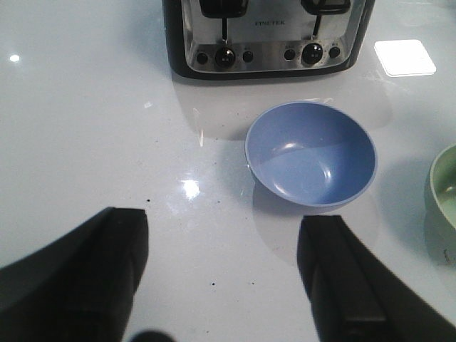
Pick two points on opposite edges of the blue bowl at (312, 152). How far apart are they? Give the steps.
Real size ≈ 13.3 cm
Opposite edges: (247, 133), (374, 175)
Size in the image = √((374 − 247)² + (175 − 133)²) = 134 px
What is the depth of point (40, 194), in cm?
39.4
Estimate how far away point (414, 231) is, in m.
0.370
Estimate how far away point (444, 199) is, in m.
0.385
